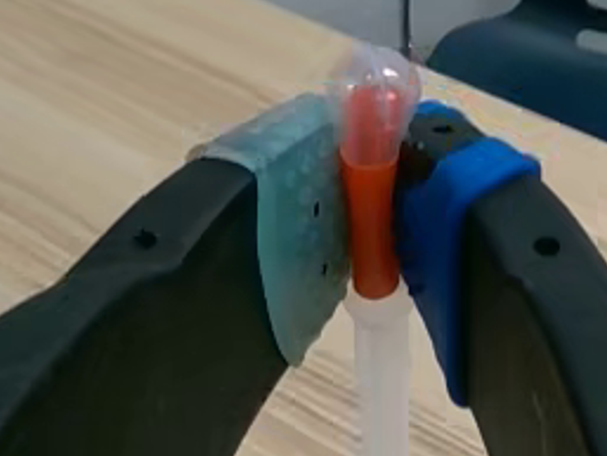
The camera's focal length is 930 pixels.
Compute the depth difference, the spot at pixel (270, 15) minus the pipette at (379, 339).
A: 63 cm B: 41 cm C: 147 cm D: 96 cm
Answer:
B
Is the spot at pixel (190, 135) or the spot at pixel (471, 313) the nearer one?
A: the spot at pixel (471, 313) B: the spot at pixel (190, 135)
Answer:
A
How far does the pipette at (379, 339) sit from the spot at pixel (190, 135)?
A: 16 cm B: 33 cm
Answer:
B
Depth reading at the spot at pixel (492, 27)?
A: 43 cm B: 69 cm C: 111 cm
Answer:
C
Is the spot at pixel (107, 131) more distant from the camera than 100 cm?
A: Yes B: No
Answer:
B
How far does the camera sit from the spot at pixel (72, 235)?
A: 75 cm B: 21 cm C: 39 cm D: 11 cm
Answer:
C
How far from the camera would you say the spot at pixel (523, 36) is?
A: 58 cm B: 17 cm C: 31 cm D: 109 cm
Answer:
D
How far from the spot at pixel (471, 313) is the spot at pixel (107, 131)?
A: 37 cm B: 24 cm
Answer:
A
